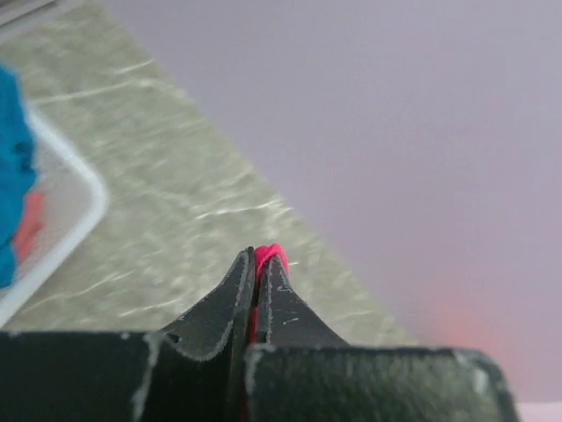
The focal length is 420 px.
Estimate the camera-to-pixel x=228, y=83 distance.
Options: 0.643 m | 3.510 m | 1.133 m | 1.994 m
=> 0.643 m
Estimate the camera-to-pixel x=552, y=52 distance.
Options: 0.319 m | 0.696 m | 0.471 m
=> 0.471 m
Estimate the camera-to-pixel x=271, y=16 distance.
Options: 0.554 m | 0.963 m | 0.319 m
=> 0.554 m
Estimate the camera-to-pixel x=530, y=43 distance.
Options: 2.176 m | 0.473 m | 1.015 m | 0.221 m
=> 0.473 m
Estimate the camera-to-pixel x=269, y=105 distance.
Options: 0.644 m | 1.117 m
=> 0.644 m
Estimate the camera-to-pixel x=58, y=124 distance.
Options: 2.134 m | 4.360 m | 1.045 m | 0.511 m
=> 0.511 m
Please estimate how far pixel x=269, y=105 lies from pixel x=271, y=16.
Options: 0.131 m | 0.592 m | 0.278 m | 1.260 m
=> 0.131 m
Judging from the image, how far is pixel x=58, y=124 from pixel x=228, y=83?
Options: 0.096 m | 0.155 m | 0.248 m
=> 0.248 m
